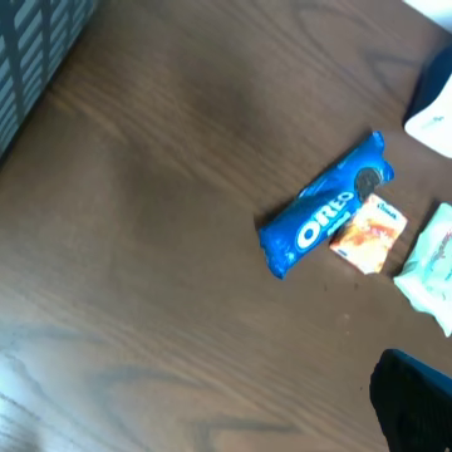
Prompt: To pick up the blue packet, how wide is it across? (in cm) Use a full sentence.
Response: The blue packet is approximately 5.4 cm in width.

